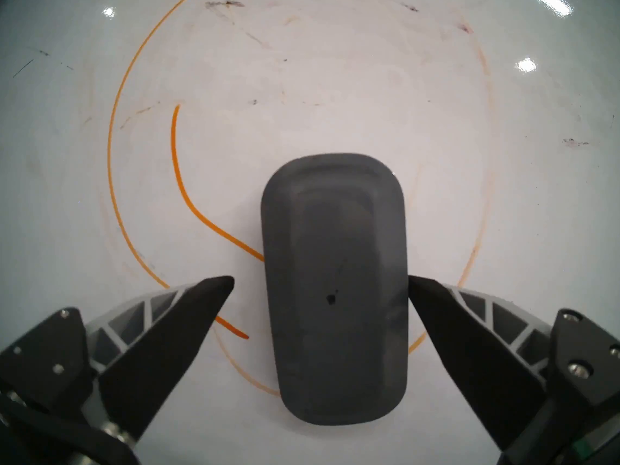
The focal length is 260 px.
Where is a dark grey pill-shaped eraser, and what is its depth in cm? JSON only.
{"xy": [335, 279], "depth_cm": 10.5}
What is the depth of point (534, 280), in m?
0.131
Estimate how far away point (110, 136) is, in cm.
12.5
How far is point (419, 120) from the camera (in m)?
0.125
